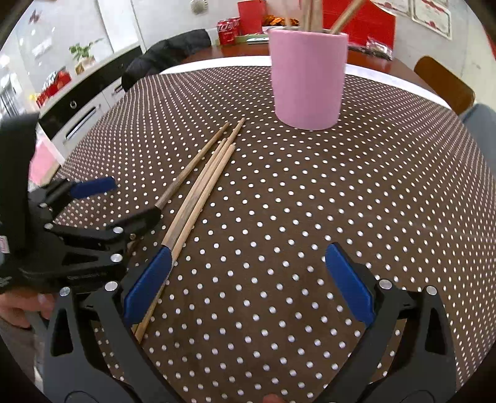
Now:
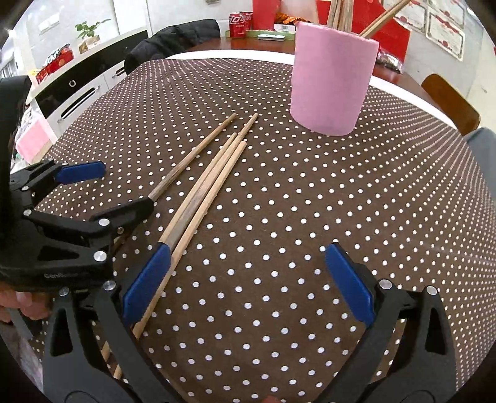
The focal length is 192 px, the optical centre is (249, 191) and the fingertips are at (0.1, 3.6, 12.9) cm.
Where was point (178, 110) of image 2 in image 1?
[174, 122]
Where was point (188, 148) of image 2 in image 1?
[185, 156]
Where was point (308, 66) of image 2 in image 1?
[283, 69]
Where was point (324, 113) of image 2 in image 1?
[304, 110]
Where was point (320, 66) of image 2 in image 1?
[294, 67]
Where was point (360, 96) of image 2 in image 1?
[336, 89]
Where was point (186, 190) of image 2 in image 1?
[184, 192]
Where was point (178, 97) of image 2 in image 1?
[173, 110]
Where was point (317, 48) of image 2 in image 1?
[289, 50]
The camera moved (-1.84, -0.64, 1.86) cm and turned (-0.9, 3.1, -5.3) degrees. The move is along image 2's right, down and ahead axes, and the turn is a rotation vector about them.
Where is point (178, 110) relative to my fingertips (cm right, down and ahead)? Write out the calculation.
In image 1: (174, 122)
Lens distortion: too large to triangulate
Depth: about 22.2 cm
Right of the camera: about -9.1 cm
Down from the camera: about -10.5 cm
From the fingertips = (right, down, depth) - fingertips = (-9.1, -10.5, 22.2) - (0.1, 3.6, 12.9) = (-9.2, -14.1, 9.3) cm
Would the fingertips close on that exact spot? no
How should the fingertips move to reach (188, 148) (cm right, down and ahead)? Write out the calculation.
In image 1: (185, 156)
Lens distortion: too large to triangulate
Depth: about 17.8 cm
Right of the camera: about -5.9 cm
Down from the camera: about -4.2 cm
From the fingertips = (right, down, depth) - fingertips = (-5.9, -4.2, 17.8) - (0.1, 3.6, 12.9) = (-6.0, -7.8, 4.9) cm
Would the fingertips close on that exact spot? no
